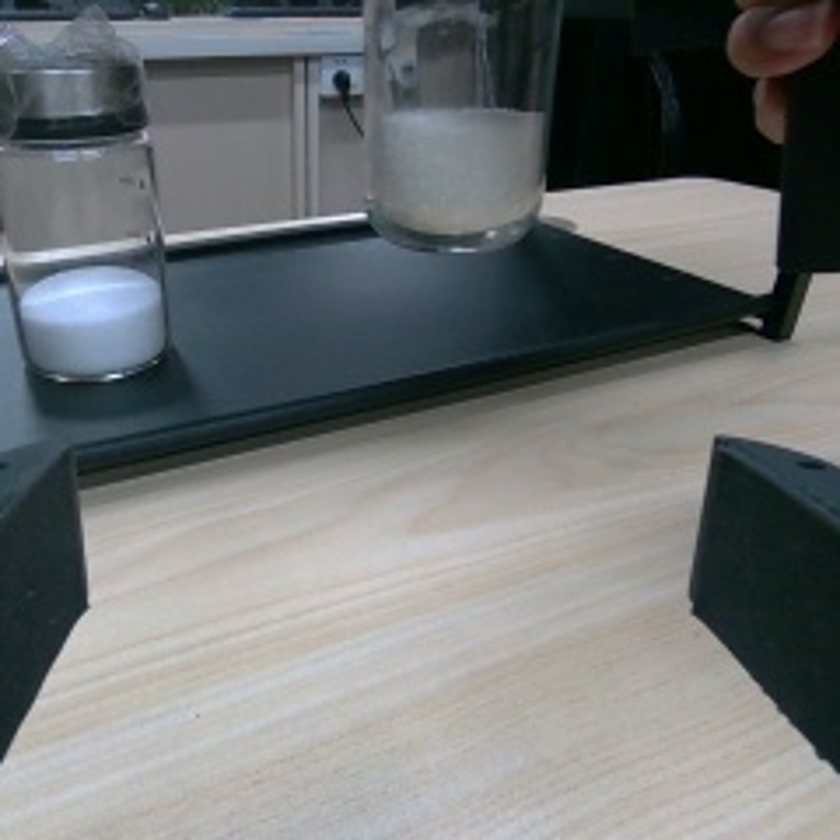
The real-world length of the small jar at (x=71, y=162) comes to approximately ten centimetres.
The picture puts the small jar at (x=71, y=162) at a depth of twenty-four centimetres.
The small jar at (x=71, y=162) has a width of five centimetres.
